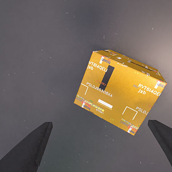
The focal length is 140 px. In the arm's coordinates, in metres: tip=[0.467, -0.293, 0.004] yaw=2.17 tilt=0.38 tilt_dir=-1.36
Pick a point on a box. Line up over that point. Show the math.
Box: at (119, 89)
Spot straight below the gripper: (111, 102)
Error right in the image ≈ 0.008 m
Error up in the image ≈ 0.015 m
Image right, in the arm's axes = (cos(yaw), sin(yaw)) = (cos(2.17), sin(2.17)) = (-0.564, 0.826)
Image up, in the arm's axes = (-sin(yaw), cos(yaw)) = (-0.826, -0.564)
Move = error right × image right + error up × image up = 0.008 × (-0.564, 0.826) + 0.015 × (-0.826, -0.564) = (-0.017, -0.002) m
Goal = tip + move = (0.467, -0.293) + (-0.017, -0.002) = (0.450, -0.295) m
Distance to move = √((-0.017)² + (-0.002)²) = 0.017 m
Already lined up (within 0.02 m)? 0.017 < 0.02, so yes
